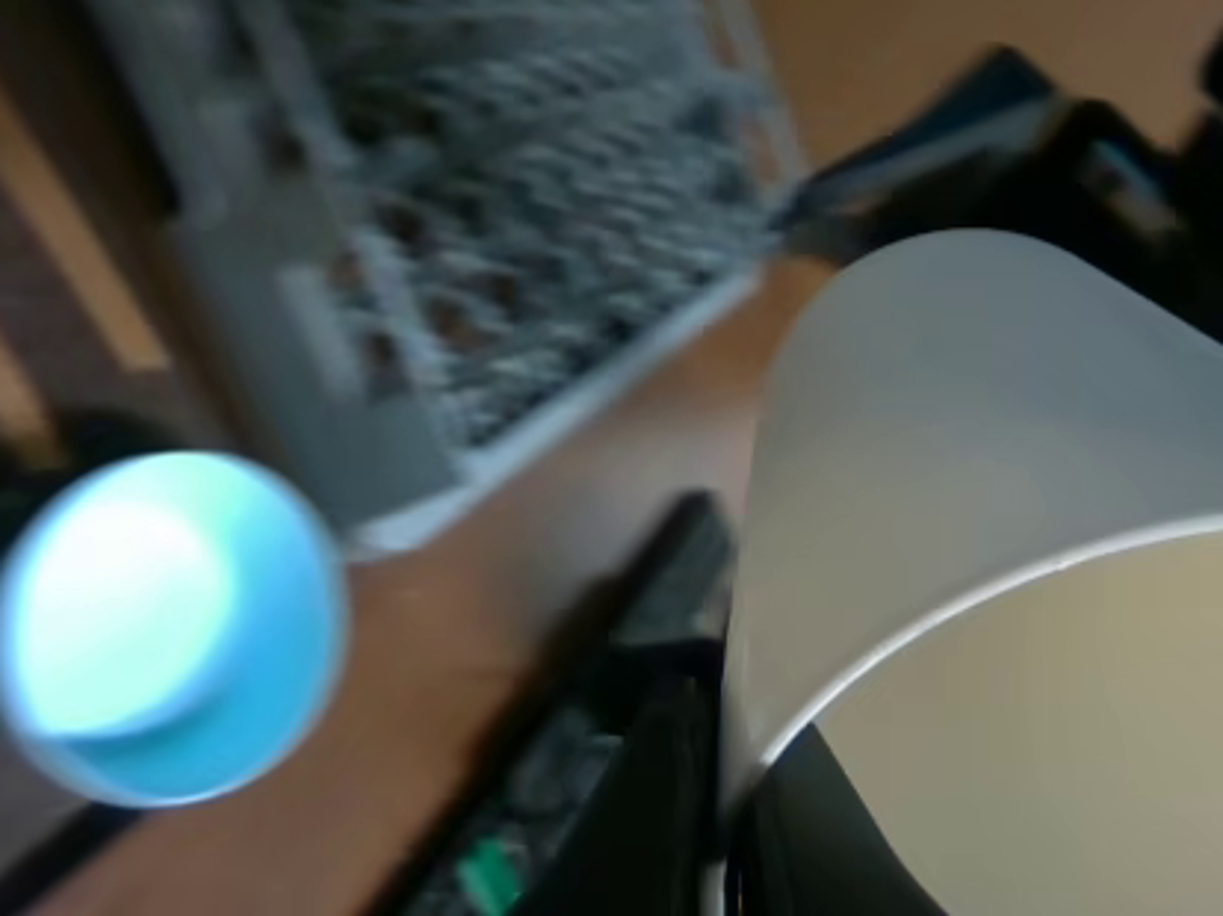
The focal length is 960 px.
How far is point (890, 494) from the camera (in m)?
0.087
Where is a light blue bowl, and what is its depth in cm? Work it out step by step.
Pixel: (160, 639)
Edge pixels: (162, 456), (162, 805)
Apparent size = 805 - 456 = 349 px
Physical size ≈ 12.0 cm
Depth = focal length * physical size / apparent size = 960 * 12.0 / 349 = 33.0 cm
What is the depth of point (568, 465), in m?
0.612
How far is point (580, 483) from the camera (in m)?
0.621
